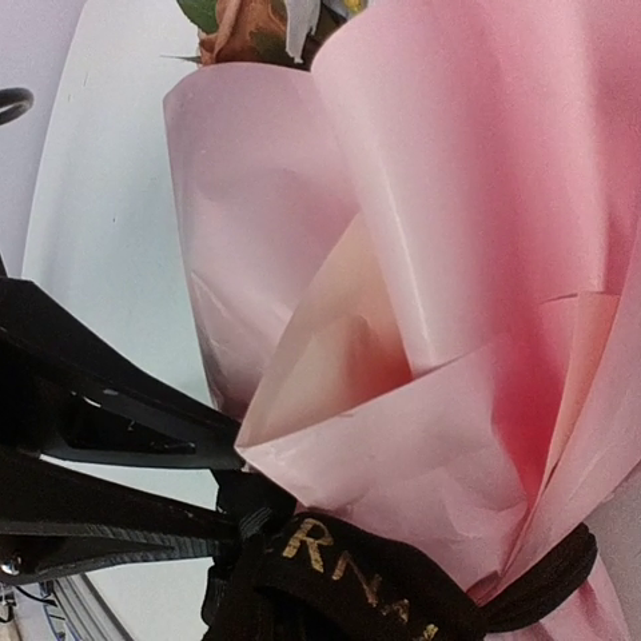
Query: The pink paper at [456, 367]: left or right of the hand?
Result: right
Query: Sideways distance, fingertips to the black ribbon at [310, 577] (mm)? A rough figure will do. Count right as positive.
Result: 3
